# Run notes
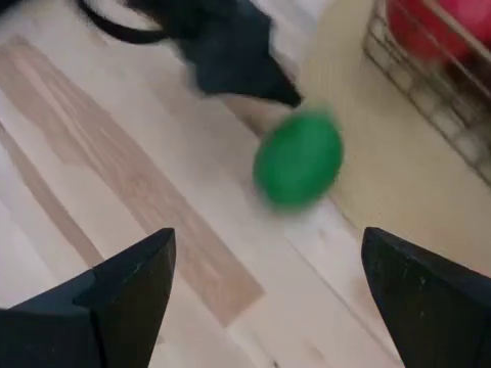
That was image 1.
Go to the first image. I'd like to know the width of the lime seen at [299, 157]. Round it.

8 cm.

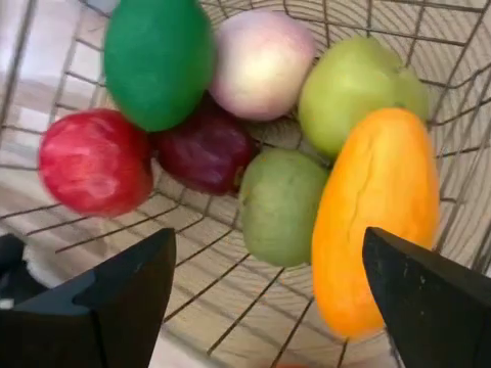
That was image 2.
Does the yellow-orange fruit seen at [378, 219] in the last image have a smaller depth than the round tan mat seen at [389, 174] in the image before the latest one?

Yes.

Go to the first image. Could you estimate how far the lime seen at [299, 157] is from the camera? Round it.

25 cm.

